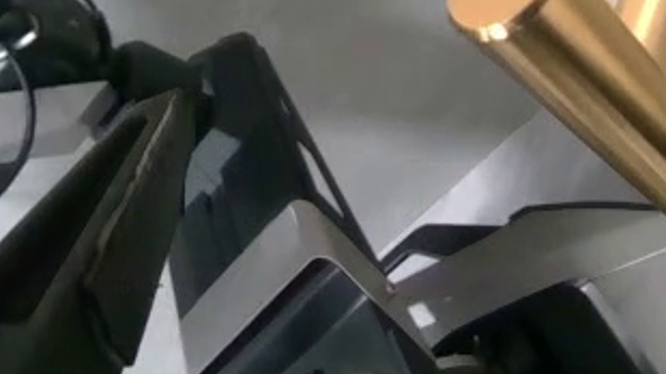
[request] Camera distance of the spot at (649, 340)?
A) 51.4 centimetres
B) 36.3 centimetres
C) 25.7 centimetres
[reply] A
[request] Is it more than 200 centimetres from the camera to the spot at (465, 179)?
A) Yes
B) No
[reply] B
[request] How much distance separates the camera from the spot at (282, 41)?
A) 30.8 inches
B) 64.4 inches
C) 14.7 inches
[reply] A
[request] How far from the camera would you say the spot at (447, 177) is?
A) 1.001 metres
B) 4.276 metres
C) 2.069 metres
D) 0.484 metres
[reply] A
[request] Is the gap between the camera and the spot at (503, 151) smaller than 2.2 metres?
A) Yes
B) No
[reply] A
